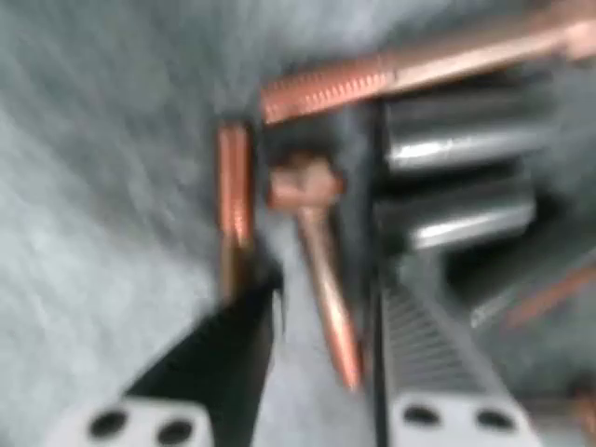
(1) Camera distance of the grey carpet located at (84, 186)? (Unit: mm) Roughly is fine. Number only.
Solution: 110
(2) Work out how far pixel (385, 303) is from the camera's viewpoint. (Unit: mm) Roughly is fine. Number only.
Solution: 105
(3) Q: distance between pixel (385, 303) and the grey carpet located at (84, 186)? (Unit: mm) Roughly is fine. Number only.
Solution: 83
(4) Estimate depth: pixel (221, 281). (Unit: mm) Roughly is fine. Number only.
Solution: 118
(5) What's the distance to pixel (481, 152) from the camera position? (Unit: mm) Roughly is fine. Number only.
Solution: 92
